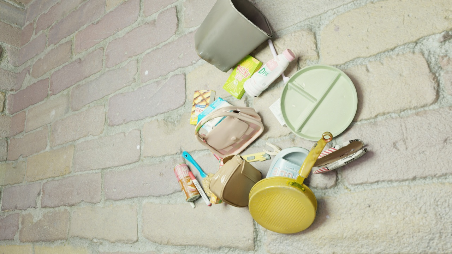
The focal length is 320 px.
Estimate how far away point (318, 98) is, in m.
0.966
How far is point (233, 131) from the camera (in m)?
1.018
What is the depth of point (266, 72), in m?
1.050
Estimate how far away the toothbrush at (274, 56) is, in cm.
111.7
